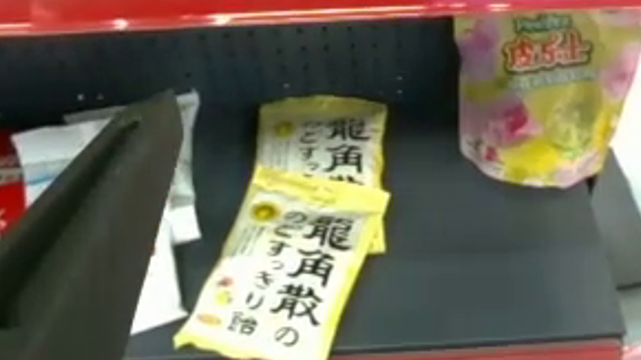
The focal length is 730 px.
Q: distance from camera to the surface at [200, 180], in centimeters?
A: 73.7
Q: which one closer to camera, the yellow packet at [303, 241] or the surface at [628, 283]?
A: yellow packet at [303, 241]
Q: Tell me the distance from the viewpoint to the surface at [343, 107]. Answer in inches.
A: 29.7
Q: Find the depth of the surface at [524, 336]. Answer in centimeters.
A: 60.5
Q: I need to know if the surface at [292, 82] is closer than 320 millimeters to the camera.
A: no
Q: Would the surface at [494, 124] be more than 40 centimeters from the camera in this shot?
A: yes
